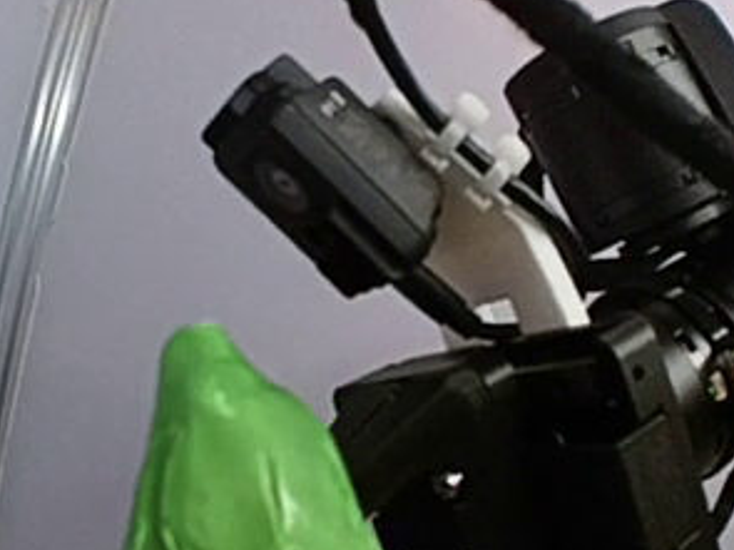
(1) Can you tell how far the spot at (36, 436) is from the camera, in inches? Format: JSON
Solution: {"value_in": 27.2}
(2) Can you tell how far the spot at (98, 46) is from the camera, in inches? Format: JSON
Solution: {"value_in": 29.4}
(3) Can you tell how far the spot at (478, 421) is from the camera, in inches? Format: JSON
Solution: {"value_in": 6.7}
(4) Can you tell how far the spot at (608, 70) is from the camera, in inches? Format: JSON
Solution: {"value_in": 3.8}
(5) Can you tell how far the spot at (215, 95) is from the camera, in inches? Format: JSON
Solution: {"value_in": 27.1}
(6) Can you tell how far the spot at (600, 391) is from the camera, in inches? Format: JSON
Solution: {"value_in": 6.4}
